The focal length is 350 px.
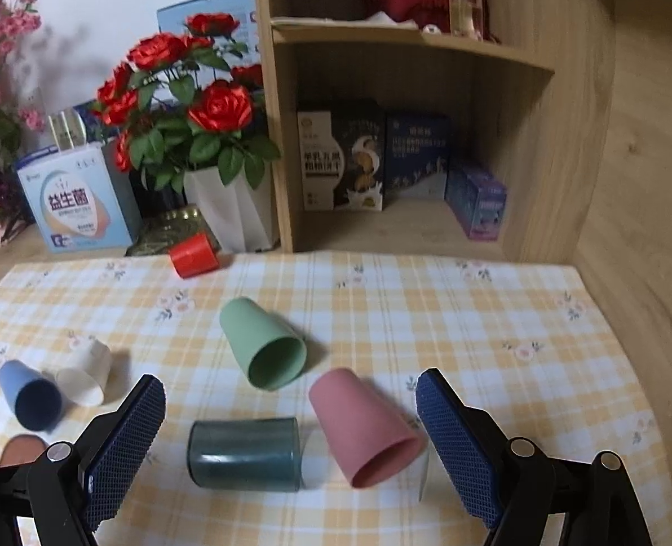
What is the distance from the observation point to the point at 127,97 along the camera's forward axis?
34.6cm

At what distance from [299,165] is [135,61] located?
0.375 m

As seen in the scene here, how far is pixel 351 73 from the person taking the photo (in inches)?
26.86

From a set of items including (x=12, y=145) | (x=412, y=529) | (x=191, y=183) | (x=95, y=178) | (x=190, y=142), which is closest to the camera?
(x=412, y=529)

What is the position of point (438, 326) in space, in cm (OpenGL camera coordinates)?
(13.6, -6.8, -44.1)

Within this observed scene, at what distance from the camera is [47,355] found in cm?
36.7

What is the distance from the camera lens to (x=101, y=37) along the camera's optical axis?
0.588 m

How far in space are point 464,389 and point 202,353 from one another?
31.3cm

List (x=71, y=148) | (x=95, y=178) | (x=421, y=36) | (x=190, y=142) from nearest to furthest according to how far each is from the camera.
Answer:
(x=421, y=36)
(x=190, y=142)
(x=95, y=178)
(x=71, y=148)

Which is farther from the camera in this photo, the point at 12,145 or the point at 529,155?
the point at 12,145

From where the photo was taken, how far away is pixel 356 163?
2.224 ft

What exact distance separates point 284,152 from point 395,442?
0.385m

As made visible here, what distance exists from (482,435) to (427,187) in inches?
29.99

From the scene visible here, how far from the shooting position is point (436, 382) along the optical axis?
0.102 m

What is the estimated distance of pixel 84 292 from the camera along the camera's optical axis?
0.483m

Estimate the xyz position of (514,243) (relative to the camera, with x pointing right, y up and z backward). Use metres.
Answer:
(0.330, 0.057, -0.581)

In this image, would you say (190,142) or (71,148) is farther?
(71,148)

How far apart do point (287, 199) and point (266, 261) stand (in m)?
0.108

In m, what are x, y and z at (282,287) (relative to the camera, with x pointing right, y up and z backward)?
(-0.077, -0.020, -0.500)

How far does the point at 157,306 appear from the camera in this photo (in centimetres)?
46.0

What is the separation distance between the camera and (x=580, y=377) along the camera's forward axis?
1.183 ft

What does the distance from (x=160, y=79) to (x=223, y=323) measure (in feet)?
1.061

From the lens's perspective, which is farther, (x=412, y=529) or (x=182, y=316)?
(x=182, y=316)
